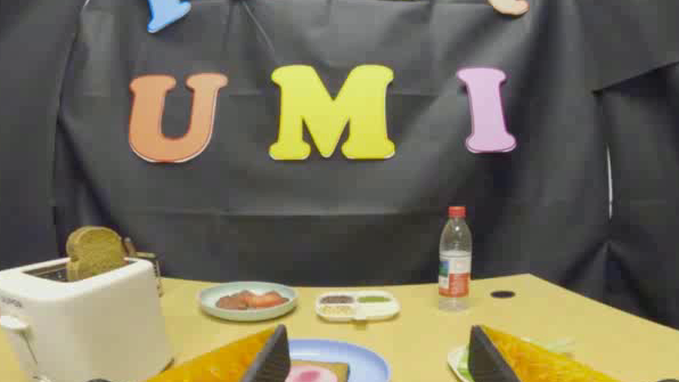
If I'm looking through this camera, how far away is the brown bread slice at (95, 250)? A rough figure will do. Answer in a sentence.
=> In this image, the depth of the brown bread slice at (95, 250) is roughly 13 inches.
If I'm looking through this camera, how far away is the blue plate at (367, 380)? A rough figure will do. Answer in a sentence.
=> In this image, the depth of the blue plate at (367, 380) is roughly 15 inches.
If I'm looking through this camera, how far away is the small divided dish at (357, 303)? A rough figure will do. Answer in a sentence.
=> In this image, the depth of the small divided dish at (357, 303) is roughly 28 inches.
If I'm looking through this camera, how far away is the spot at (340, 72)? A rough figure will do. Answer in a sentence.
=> In this image, the depth of the spot at (340, 72) is roughly 41 inches.
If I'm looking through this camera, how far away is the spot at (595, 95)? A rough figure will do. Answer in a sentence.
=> In this image, the depth of the spot at (595, 95) is roughly 39 inches.
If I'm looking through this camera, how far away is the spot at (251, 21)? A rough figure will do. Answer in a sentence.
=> In this image, the depth of the spot at (251, 21) is roughly 41 inches.
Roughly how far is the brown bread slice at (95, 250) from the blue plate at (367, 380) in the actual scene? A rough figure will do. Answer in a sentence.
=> The brown bread slice at (95, 250) and the blue plate at (367, 380) sit about 14 inches from each other.
